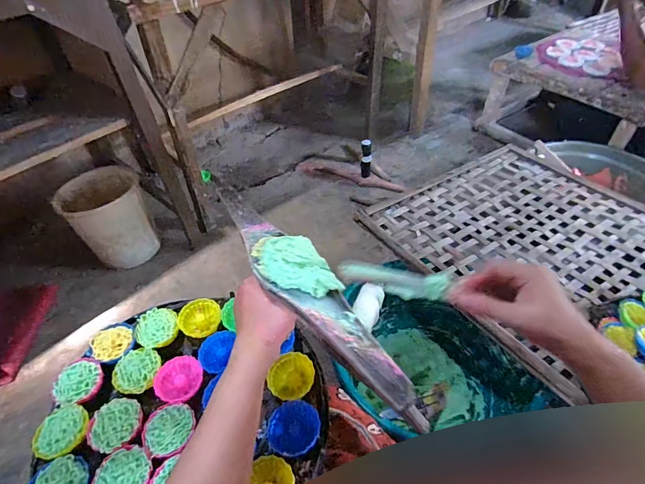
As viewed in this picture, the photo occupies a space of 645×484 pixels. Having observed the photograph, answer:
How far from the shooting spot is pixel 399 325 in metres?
0.972

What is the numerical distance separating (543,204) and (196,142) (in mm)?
1335

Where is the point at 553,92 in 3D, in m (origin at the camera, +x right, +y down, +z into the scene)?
(0.828, -0.534, 1.338)

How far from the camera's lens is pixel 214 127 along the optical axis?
172.7 cm

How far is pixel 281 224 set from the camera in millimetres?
1286

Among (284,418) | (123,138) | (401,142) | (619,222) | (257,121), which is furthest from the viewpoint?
(257,121)

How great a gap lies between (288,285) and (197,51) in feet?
2.780

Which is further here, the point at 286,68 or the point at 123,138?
the point at 286,68

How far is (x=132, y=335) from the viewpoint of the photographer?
54.0 centimetres

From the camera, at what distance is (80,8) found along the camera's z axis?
72.4 centimetres

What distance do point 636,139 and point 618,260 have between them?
0.683m

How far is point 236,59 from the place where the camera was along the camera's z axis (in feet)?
5.112

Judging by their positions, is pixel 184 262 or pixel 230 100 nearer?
pixel 184 262

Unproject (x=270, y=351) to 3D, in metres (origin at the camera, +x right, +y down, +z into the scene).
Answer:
(-0.048, 0.101, 0.346)

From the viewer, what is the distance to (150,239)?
1.189m

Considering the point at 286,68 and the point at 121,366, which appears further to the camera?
the point at 286,68

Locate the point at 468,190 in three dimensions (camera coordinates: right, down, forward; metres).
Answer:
(0.396, -0.140, 1.015)

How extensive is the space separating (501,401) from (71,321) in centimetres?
116.1

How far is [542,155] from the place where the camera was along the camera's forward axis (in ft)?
3.840

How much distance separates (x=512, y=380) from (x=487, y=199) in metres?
0.447

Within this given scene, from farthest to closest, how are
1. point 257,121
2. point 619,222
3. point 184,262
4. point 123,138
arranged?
point 257,121 > point 123,138 > point 184,262 > point 619,222

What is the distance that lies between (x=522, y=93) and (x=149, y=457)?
166.2cm

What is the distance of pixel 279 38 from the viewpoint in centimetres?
160.6
